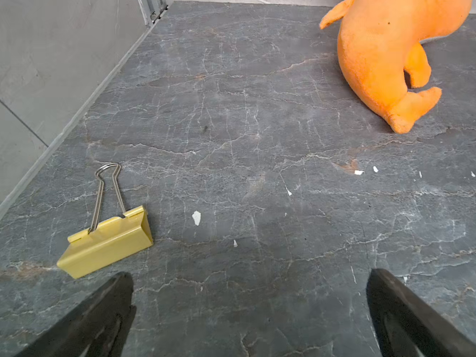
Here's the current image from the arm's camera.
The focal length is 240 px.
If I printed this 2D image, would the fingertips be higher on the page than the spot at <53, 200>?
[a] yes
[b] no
b
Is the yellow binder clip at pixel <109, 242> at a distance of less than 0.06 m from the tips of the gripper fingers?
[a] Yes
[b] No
b
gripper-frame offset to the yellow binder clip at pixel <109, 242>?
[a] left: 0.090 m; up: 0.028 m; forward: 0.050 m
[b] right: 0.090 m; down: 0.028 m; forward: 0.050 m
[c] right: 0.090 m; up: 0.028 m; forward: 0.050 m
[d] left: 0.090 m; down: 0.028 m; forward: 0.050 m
d
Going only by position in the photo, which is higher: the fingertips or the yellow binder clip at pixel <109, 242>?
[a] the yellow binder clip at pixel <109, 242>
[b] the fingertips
a
